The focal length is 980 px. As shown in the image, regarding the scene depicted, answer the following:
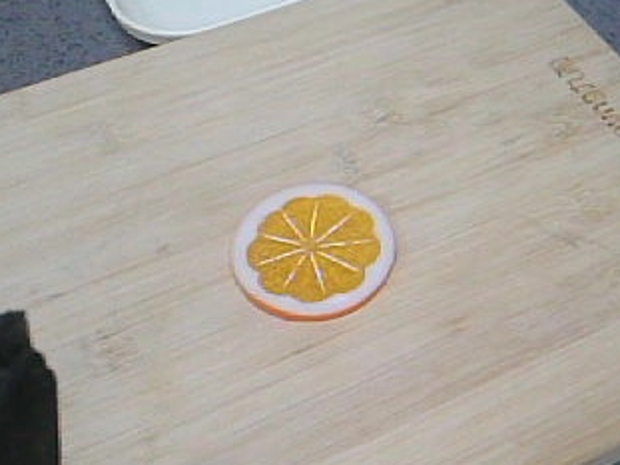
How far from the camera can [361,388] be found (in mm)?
315

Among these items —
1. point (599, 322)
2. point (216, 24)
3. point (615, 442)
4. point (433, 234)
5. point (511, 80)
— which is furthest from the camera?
point (216, 24)

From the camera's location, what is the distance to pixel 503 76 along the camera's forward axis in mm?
399

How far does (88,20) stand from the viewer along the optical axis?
45.9 centimetres

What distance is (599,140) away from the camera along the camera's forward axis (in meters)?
0.372

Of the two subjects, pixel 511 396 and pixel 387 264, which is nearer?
pixel 511 396

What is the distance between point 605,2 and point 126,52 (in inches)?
8.72

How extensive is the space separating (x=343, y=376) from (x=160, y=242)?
8.6 centimetres

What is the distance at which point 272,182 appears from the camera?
14.63 inches

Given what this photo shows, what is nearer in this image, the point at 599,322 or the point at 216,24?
the point at 599,322

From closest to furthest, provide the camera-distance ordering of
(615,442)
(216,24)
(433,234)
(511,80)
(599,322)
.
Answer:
(615,442)
(599,322)
(433,234)
(511,80)
(216,24)

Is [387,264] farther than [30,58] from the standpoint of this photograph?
No

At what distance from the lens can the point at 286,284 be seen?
33.8cm

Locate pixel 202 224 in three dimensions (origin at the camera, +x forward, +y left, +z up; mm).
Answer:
(361, 39, 3)

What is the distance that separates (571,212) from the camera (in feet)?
1.153

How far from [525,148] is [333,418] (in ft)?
0.438

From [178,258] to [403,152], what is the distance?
95 millimetres

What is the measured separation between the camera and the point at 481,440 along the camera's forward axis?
302 millimetres

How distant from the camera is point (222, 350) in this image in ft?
1.074

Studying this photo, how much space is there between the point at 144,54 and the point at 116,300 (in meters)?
0.125

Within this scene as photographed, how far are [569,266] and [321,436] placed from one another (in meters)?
0.105

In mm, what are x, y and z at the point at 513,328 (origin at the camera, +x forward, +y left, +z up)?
(325, -68, -32)

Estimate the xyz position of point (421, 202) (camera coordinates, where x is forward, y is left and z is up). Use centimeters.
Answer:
(36.0, -4.1, 1.1)
